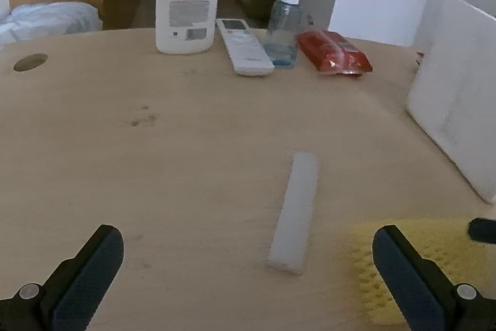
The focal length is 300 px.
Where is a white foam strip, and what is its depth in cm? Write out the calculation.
Position in the image: (295, 212)
Edge pixels: (280, 208), (312, 216)
Size in pixels = √((312 − 280)² + (216 − 208)²) = 33 px
Physical size ≈ 2.4 cm
Distance = focal length × physical size / size in pixels = 300 × 2.4 / 33 = 21.8 cm
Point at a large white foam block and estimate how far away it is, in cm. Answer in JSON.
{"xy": [492, 94], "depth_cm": 21.8}
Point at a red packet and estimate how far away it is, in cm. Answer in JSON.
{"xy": [333, 53], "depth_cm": 37.7}
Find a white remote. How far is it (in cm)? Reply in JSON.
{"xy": [244, 44], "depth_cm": 38.8}
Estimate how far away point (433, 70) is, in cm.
29.2
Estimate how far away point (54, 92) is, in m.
0.29
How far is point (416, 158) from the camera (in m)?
0.28
